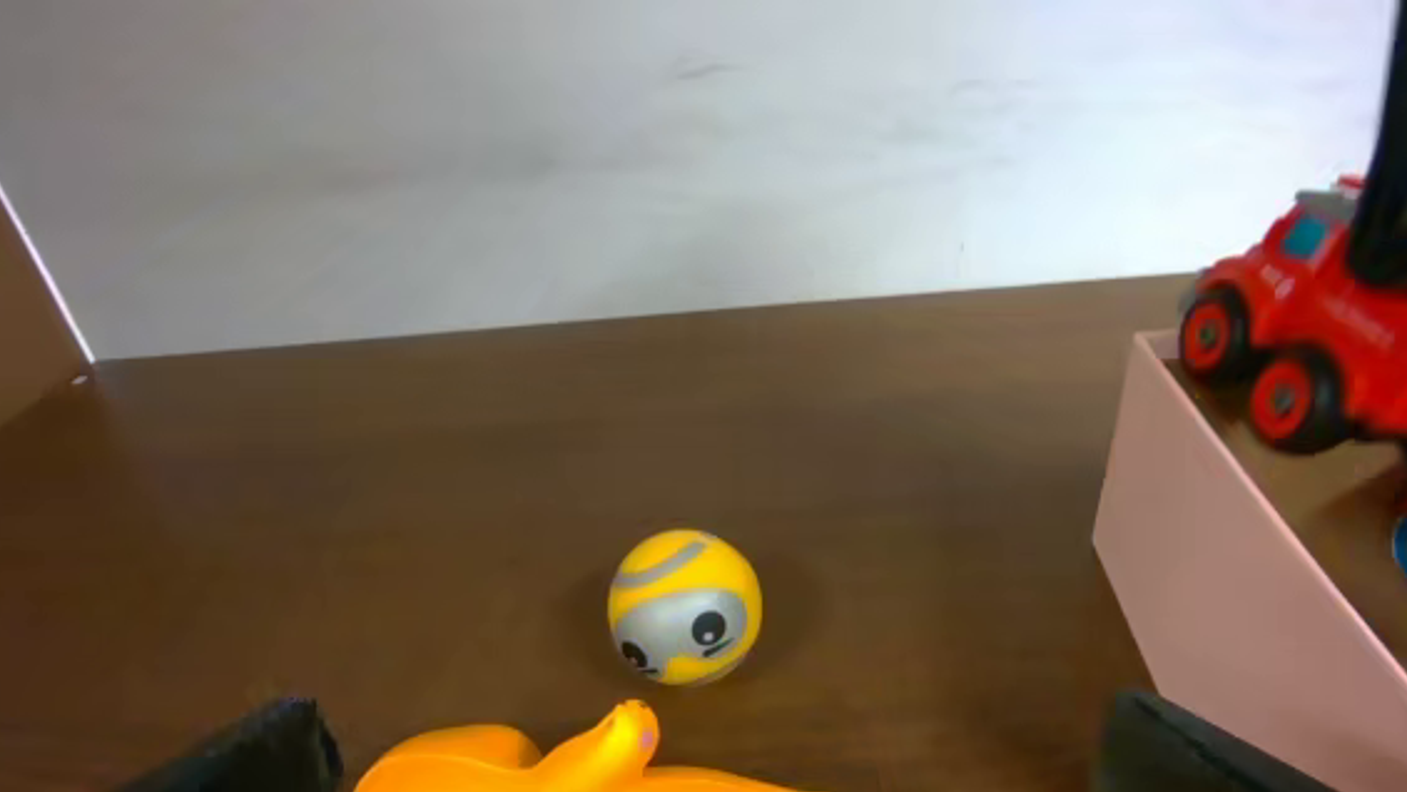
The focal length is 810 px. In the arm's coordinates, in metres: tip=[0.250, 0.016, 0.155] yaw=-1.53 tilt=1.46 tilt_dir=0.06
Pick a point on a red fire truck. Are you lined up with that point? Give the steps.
Red fire truck: pixel (1328, 312)
Where the gripper would land if lowered straight down: below the picture
Error right in the picture ~ 0.176 m
Error up in the picture ~ 0.159 m
Picture right, in the arm's axes = (cos(yaw), sin(yaw)) = (cos(-1.53), sin(-1.53)) = (0.041, -0.999)
Picture up, in the arm's axes = (-sin(yaw), cos(yaw)) = (0.999, 0.041)
Move = error right * picture right + error up * picture up = 0.176 * (0.041, -0.999) + 0.159 * (0.999, 0.041) = (0.166, -0.169) m
New position = tip + move = (0.250, 0.016) + (0.166, -0.169) = (0.416, -0.153) m
Length of the move = sqrt(0.166**2 + (-0.169)**2) = 0.237 m
Lined up (within 0.02 m)? 0.237 >= 0.02, so no
